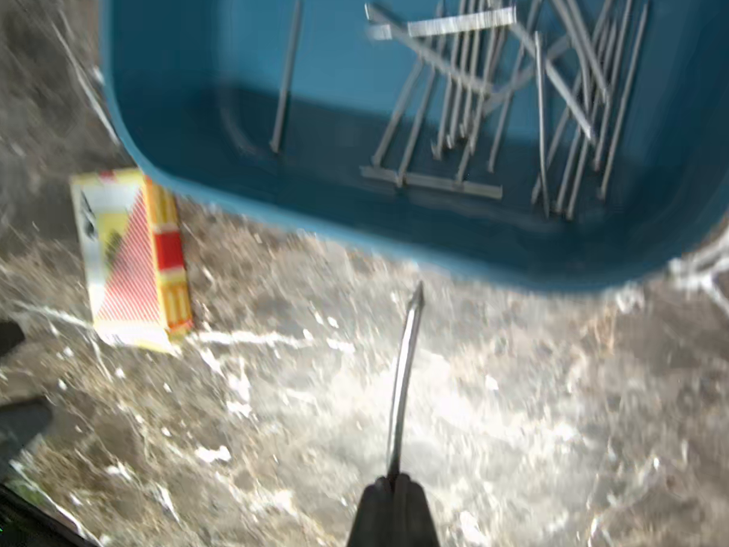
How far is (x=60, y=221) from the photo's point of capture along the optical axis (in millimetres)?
311

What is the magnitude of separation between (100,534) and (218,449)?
16.8 cm

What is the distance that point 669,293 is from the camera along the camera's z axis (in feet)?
0.57

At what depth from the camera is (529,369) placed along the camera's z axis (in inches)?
7.95

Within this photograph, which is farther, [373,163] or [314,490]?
[314,490]

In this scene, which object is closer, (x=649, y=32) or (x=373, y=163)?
(x=649, y=32)

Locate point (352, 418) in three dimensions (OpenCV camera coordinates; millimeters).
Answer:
(-7, 81, 247)

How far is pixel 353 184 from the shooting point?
0.21 meters

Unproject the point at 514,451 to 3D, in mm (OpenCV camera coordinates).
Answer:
(80, 88, 212)

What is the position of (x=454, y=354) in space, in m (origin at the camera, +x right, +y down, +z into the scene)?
(0.049, 0.041, 0.215)

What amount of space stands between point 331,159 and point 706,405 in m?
0.21

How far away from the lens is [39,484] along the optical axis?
1.255ft

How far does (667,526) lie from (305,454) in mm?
199

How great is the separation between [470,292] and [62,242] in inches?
11.83

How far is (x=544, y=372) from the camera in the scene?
19.9 cm

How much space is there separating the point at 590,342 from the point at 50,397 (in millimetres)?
410

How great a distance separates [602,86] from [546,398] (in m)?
0.14

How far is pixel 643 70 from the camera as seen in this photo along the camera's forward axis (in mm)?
158

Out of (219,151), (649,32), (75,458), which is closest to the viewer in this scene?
(649,32)

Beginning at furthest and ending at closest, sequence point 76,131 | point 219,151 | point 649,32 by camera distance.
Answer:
point 76,131
point 219,151
point 649,32

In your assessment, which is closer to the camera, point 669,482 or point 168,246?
point 669,482

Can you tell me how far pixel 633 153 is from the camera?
164mm

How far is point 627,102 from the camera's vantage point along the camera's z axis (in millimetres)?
162
